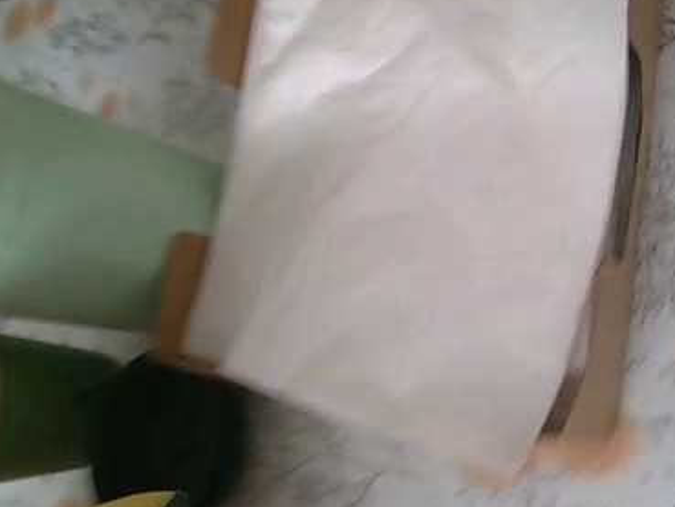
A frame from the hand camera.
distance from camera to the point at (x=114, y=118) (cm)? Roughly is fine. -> 51
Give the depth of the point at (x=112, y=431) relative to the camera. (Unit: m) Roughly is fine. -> 0.40
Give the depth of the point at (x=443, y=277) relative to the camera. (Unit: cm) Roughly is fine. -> 27
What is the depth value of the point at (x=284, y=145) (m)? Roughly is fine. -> 0.35
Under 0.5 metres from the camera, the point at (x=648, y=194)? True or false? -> True.
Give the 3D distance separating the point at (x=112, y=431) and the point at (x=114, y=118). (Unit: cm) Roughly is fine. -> 22
